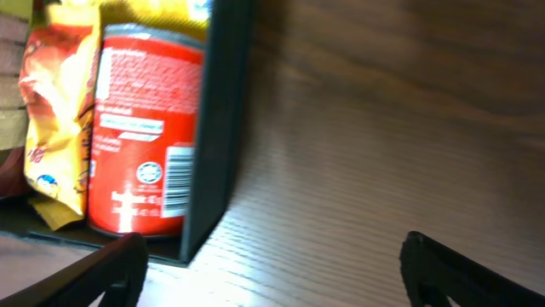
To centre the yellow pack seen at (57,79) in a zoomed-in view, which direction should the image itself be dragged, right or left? right
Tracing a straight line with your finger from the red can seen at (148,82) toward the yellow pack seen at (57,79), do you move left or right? left
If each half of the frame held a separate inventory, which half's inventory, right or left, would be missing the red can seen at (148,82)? right
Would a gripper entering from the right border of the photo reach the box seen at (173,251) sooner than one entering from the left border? no
